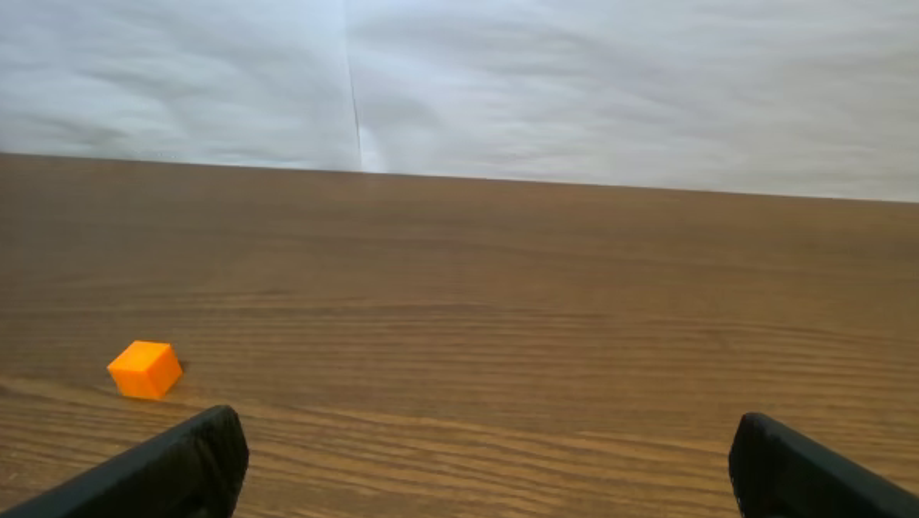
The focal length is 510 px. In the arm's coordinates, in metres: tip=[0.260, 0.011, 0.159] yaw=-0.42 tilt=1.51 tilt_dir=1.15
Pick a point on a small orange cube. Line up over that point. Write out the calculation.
Small orange cube: at (144, 370)
Spot straight below the gripper: below the picture
Offset right in the picture ≈ -0.218 m
Offset up in the picture ≈ 0.170 m
Picture right, in the arm's axes = (cos(yaw), sin(yaw)) = (cos(-0.42), sin(-0.42)) = (0.913, -0.408)
Picture up, in the arm's axes = (-sin(yaw), cos(yaw)) = (0.408, 0.913)
Move = offset right × picture right + offset up × picture up = -0.218 × (0.913, -0.408) + 0.170 × (0.408, 0.913) = (-0.130, 0.244) m
Goal = tip + move = (0.260, 0.011) + (-0.130, 0.244) = (0.130, 0.255) m
Length of the move = √((-0.130)² + 0.244²) = 0.276 m
Lined up already (within 0.02 m)? 0.276 ≥ 0.02, so no
